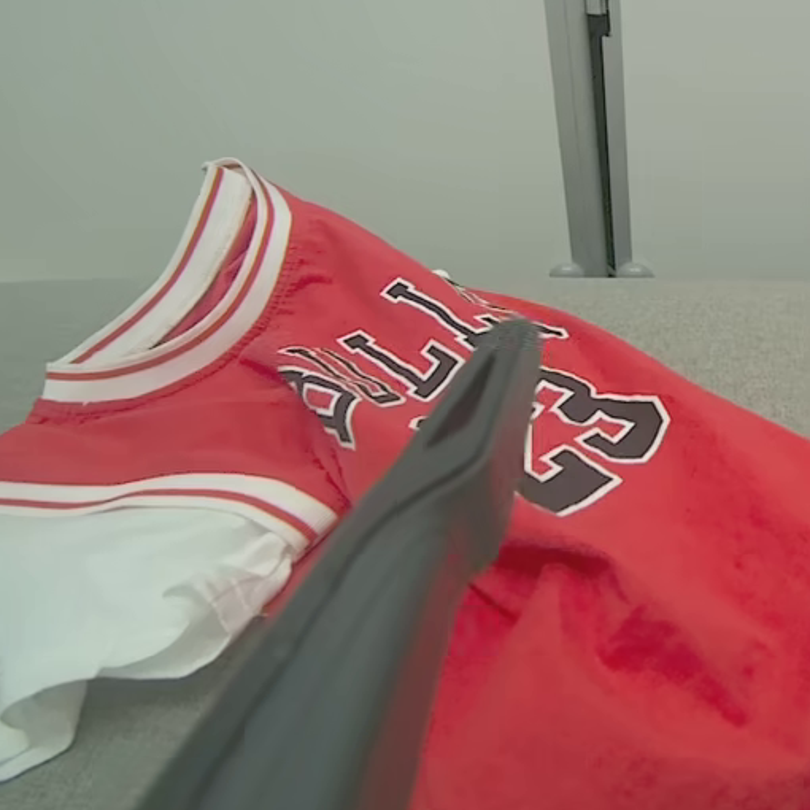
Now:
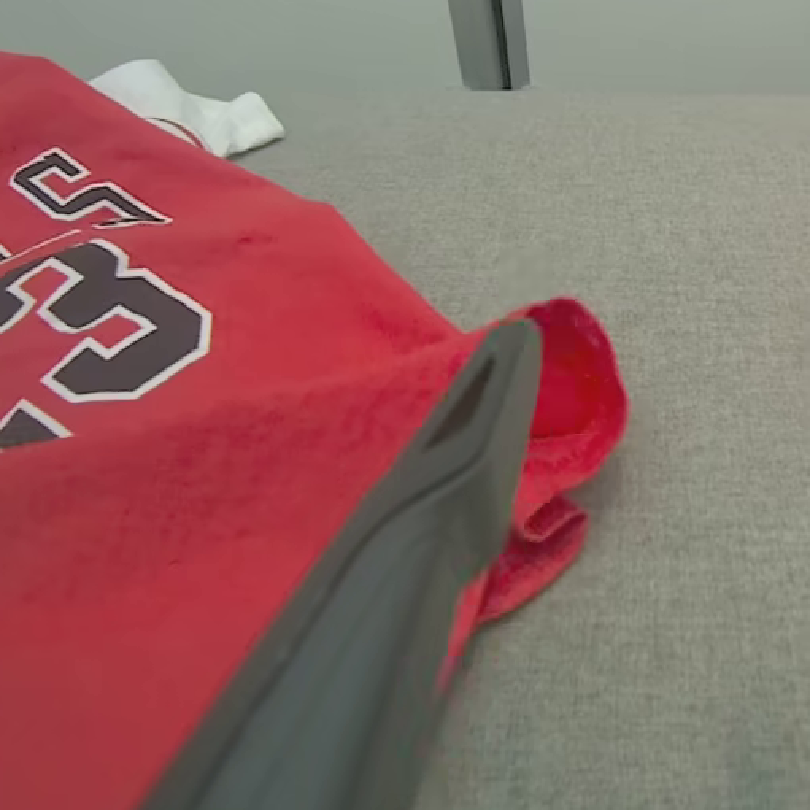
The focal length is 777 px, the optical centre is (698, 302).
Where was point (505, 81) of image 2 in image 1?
[613, 273]
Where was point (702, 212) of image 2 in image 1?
out of view
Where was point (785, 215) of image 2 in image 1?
out of view
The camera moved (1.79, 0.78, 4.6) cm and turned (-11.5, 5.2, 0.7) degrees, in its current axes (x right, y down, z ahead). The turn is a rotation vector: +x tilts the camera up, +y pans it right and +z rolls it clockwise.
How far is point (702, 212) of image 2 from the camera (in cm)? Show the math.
In image 1: out of view, so can't triangulate
Estimated depth ≈ 31.4 cm
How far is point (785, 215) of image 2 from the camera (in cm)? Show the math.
In image 1: out of view, so can't triangulate
Estimated depth ≈ 31.5 cm
